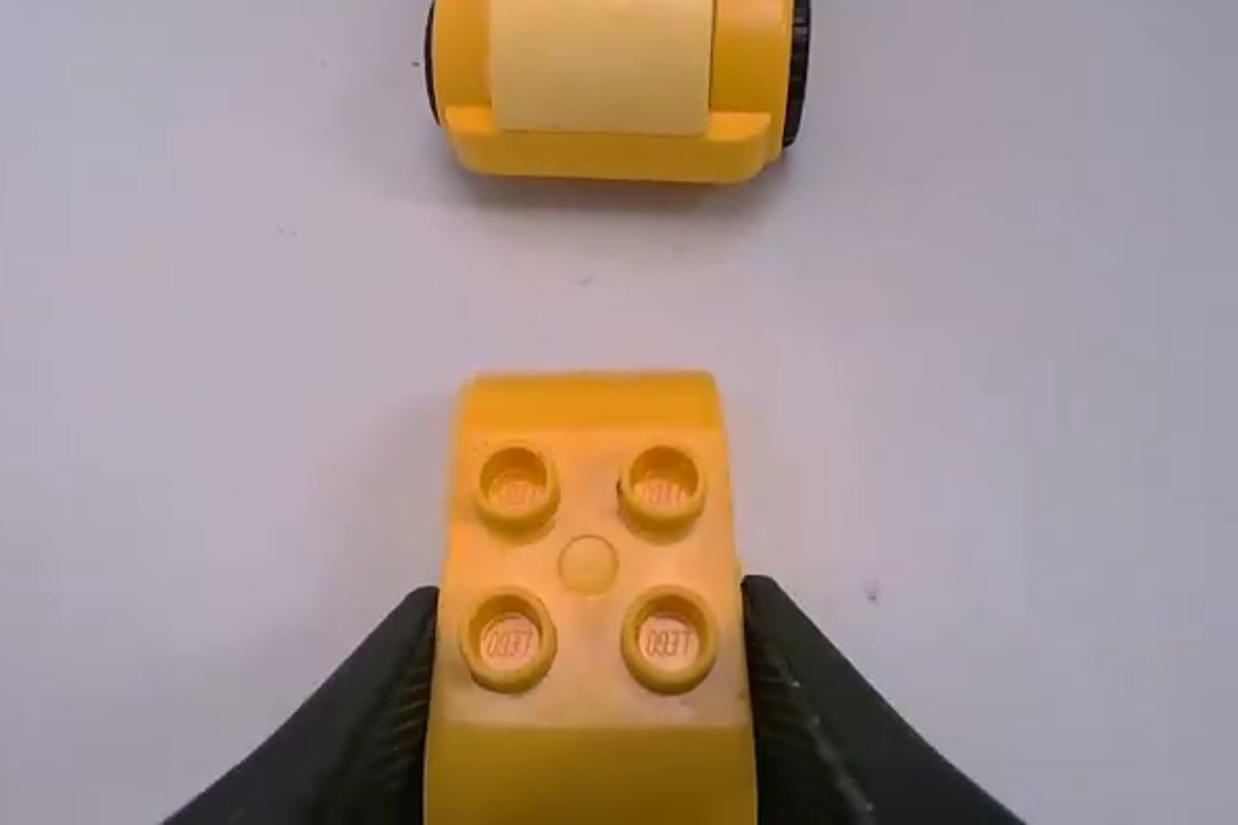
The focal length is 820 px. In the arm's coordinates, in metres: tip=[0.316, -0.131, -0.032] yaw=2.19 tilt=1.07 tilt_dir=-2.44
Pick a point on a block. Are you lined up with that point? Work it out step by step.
Block: at (590, 559)
Spot straight below the gripper: (593, 627)
Gap right in the picture ≈ 0.002 m
Gap up in the picture ≈ 0.004 m
Picture right, in the arm's axes = (cos(yaw), sin(yaw)) = (cos(2.19), sin(2.19)) = (-0.580, 0.814)
Picture up, in the arm's axes = (-sin(yaw), cos(yaw)) = (-0.814, -0.580)
Move = gap right × picture right + gap up × picture up = 0.002 × (-0.580, 0.814) + 0.004 × (-0.814, -0.580) = (-0.004, -0.001) m
Target = tip + move = (0.316, -0.131) + (-0.004, -0.001) = (0.312, -0.132) m
Length of the move = √((-0.004)² + (-0.001)²) = 0.004 m
Lined up (within 0.02 m)? 0.004 < 0.02, so yes
